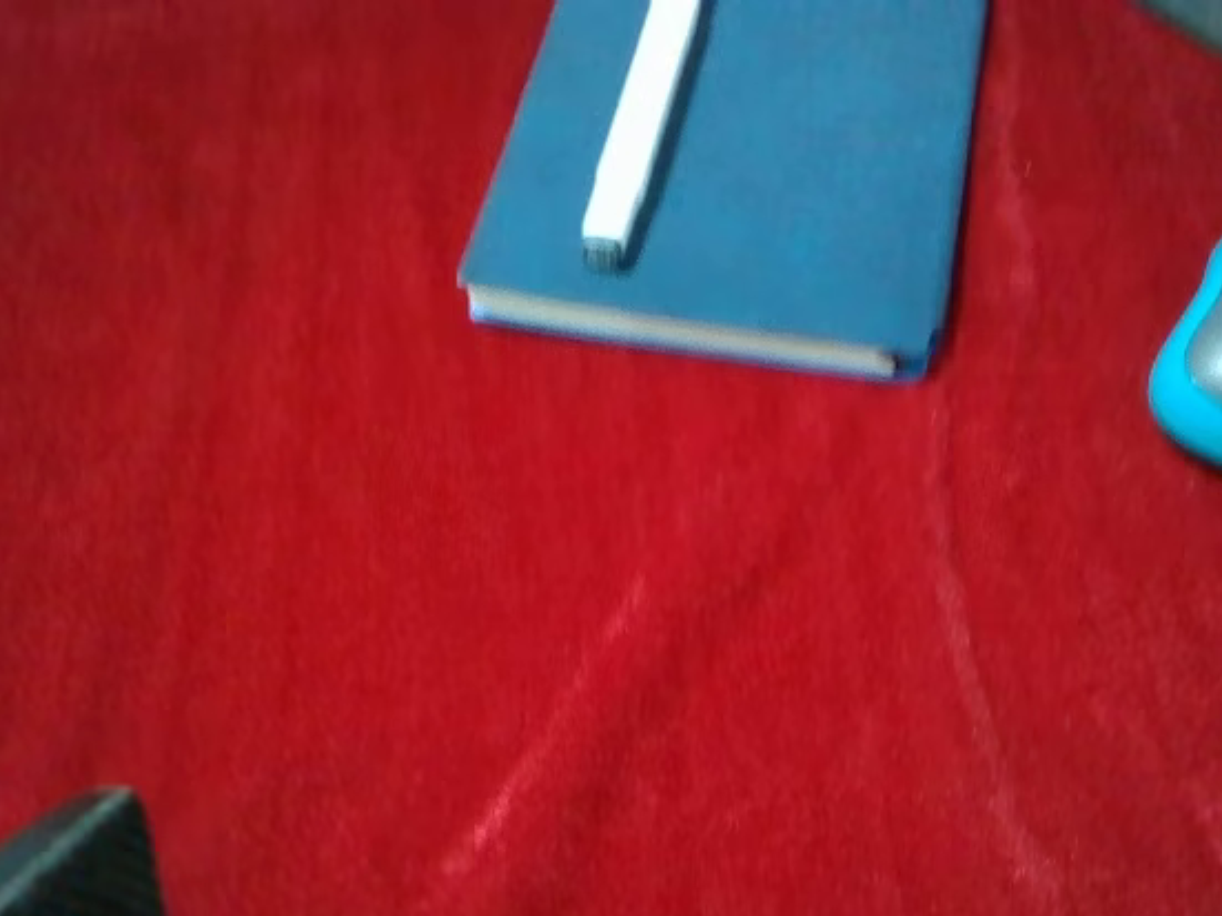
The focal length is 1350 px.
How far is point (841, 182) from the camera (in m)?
0.460
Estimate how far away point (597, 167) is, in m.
0.464
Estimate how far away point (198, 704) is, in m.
0.390
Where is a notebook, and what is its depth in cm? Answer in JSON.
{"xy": [797, 242], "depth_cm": 44.7}
